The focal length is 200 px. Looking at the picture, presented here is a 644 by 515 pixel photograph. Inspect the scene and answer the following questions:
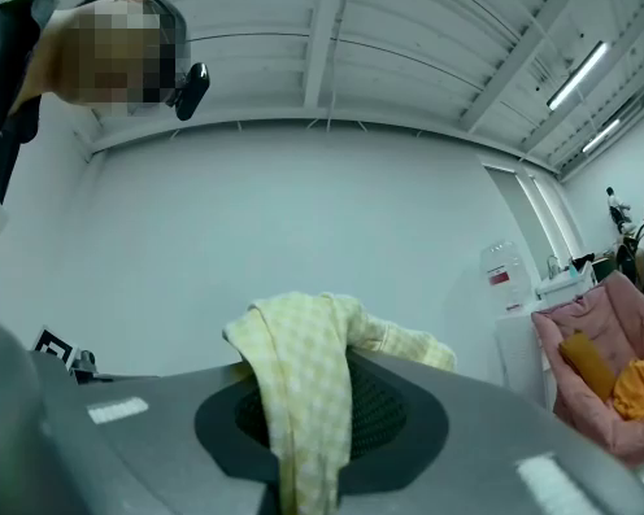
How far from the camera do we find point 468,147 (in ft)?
6.269

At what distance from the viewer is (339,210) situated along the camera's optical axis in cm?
122.9

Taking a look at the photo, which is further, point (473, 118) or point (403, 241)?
point (473, 118)

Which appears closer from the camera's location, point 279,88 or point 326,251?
point 326,251

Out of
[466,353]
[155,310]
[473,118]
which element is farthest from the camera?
[473,118]

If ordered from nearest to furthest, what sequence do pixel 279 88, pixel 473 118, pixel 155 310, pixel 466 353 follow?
pixel 155 310 < pixel 466 353 < pixel 279 88 < pixel 473 118

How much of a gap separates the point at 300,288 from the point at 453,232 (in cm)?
121.5

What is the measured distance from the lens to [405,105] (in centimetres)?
154.2

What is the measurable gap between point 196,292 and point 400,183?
61.31 inches

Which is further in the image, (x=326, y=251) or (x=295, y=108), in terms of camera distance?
(x=295, y=108)

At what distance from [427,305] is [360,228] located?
63.1 centimetres

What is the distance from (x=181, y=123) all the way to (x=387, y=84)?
174.7 centimetres

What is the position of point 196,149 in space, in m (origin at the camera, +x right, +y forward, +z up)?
(-0.980, 1.272, 0.827)

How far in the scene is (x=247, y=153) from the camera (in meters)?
1.311

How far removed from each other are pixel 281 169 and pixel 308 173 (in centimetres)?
19.4

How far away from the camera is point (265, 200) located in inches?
46.57

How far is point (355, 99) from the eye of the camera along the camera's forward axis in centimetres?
144.3

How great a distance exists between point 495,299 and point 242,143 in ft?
7.033

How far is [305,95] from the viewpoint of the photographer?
120.5 cm

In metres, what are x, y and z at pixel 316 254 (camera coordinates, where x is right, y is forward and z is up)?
(-0.033, 1.096, 0.015)

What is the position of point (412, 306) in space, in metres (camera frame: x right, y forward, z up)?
(0.524, 1.060, -0.291)

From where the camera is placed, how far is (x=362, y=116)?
1.445 metres

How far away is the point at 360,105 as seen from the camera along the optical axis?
1.450 metres
